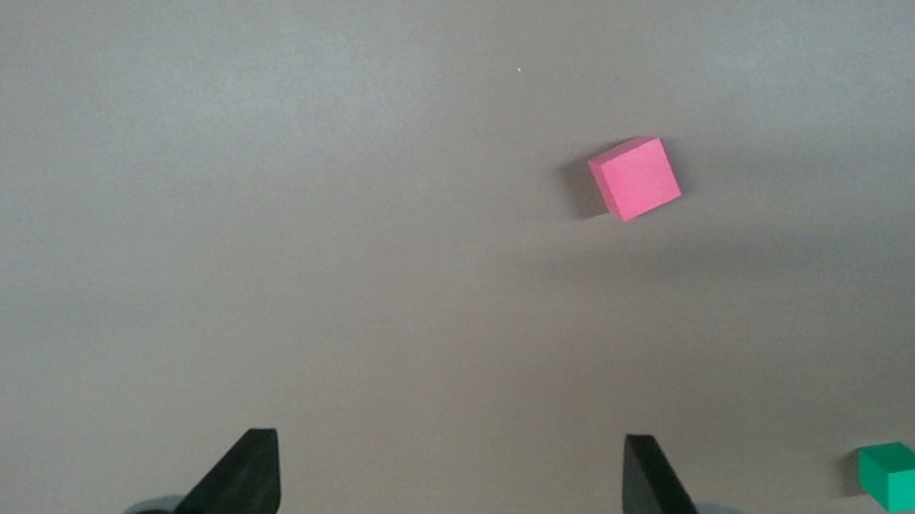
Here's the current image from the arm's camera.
(1) Give the straight-line distance between the pink cube at [637, 182] and the tool tip. Report lengths in millimetres. Digits only.
Solution: 422
